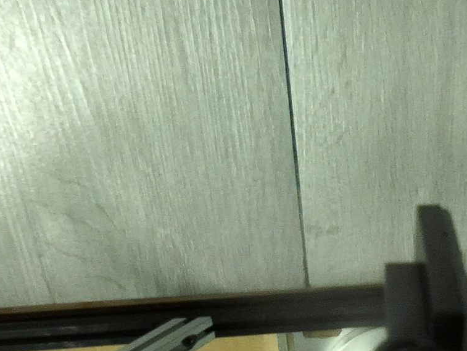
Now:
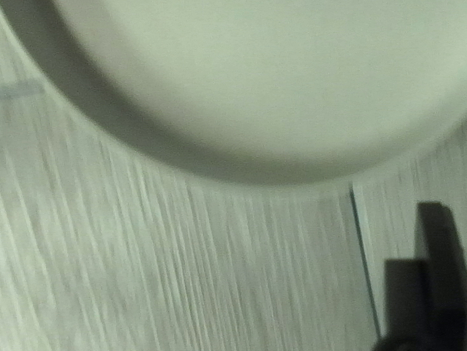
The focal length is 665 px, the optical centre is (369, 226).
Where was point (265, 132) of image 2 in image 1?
out of view
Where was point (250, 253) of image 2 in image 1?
out of view
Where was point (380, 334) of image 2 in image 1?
[289, 81]
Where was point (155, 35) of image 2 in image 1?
out of view
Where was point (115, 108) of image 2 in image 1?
out of view
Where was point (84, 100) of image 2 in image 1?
out of view
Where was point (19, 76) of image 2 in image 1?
out of view
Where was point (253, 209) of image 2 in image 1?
out of view
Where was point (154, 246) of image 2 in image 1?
out of view
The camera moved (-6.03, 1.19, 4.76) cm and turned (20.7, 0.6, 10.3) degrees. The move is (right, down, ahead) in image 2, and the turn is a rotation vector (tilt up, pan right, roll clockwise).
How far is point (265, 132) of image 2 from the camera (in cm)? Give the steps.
Match in image 1: out of view, so can't triangulate
Estimated depth ≈ 32.5 cm
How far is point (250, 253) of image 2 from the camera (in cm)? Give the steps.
Match in image 1: out of view, so can't triangulate
Estimated depth ≈ 33.8 cm
